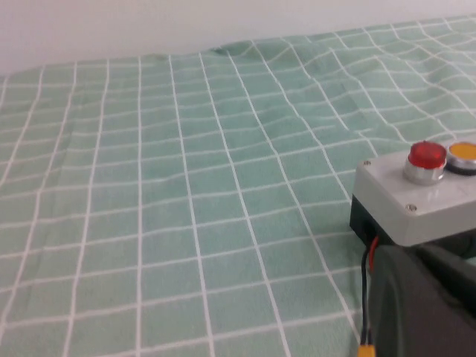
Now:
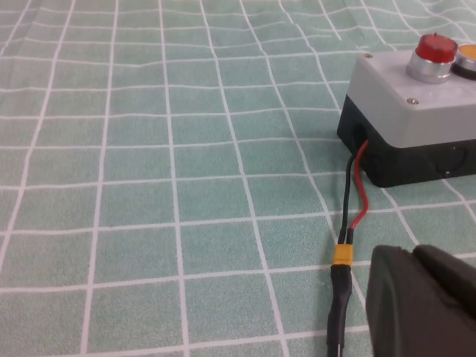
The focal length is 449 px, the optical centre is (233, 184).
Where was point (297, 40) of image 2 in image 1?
[304, 134]
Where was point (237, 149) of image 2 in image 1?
[259, 253]
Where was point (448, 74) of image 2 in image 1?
[442, 175]
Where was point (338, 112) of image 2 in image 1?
[348, 204]
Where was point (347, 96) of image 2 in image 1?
[354, 196]
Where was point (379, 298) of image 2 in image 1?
on the gripper
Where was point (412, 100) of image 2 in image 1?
[410, 205]
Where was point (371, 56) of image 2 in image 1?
[369, 162]
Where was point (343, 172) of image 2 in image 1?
[358, 267]
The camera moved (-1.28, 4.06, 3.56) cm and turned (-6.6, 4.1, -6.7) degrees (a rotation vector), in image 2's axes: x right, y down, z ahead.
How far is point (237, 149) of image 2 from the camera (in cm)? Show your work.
In image 1: (259, 253)
Lens distortion: small
Corrected for the turn = (259, 253) rotated by (6.6, -4.1, 6.7) degrees = (222, 201)
Parallax in y = 201 - 149 = 52 px
Pixels from centre = 201 - 184 = 17 px
Depth = (focal length * move down - pixels from centre * move ahead) / parallax = (449 * 4.06 - 17 * 3.56) / 52 = (1822.94 - 60.52) / 52 = 1762.42 / 52 = 33.9 cm
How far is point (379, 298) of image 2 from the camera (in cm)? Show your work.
In image 1: it moves with the camera, so can't triangulate
Depth by eye: about 10.7 cm
